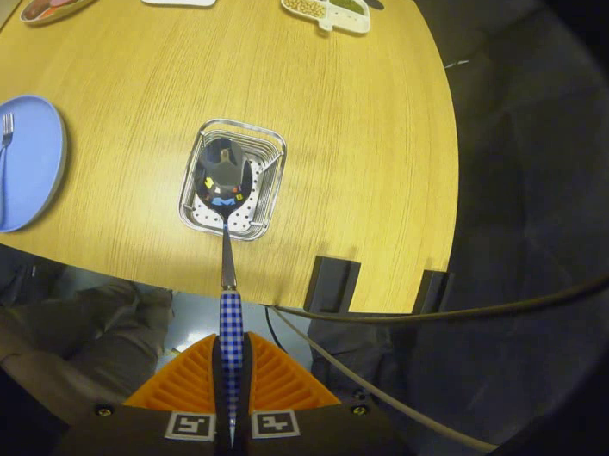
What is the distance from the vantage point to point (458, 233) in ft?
1.489

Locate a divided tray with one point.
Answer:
(326, 5)

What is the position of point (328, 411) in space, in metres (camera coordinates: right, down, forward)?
(0.012, 0.062, 0.067)

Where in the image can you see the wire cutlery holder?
(271, 157)

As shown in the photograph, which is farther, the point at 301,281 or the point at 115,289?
the point at 115,289

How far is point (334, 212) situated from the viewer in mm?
356

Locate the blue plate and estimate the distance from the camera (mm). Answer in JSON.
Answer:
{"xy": [34, 157], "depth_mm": 228}

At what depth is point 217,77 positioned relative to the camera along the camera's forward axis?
1.004 ft

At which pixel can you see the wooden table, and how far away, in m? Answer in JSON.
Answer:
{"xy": [158, 79], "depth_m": 0.284}

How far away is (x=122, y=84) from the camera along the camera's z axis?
26.9cm

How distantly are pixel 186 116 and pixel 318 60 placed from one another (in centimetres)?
21.3

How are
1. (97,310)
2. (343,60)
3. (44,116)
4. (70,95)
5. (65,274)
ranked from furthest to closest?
(65,274)
(97,310)
(343,60)
(70,95)
(44,116)

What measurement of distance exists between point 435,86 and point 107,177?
539mm

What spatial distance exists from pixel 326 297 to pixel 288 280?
0.054 m

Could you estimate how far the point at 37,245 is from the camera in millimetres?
247

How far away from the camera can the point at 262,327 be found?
1.190m

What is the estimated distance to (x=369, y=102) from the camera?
36.5 centimetres

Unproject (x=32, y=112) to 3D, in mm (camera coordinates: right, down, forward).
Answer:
(-350, -189, 213)

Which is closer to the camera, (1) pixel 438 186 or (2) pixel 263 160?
(2) pixel 263 160

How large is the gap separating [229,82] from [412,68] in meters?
0.314

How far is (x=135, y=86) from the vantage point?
0.903ft

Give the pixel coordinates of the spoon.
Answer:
[225, 192]
